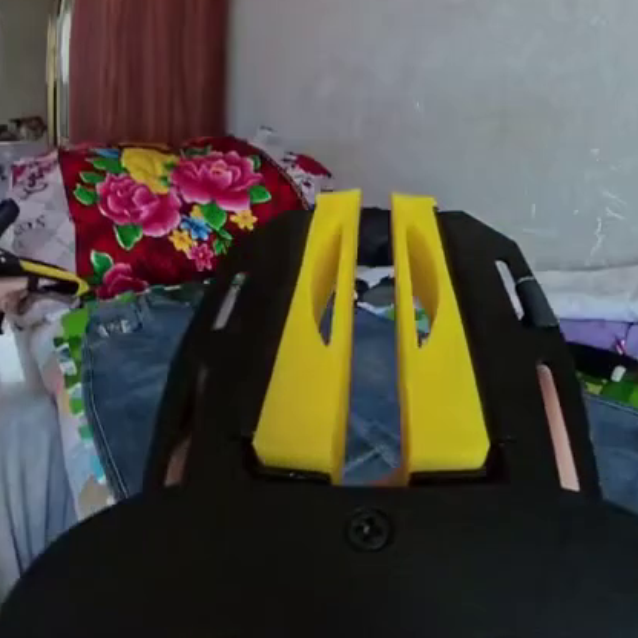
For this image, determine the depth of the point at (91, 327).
Maybe 81.2 centimeters.
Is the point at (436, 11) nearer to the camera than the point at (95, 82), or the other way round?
The point at (436, 11) is closest.
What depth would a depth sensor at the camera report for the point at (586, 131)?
It's 80.6 centimeters away.
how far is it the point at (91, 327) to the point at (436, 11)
That's roughly 119.3 centimeters.
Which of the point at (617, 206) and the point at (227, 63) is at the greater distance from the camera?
The point at (227, 63), by depth.
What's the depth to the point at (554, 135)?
87.1 centimeters or so.
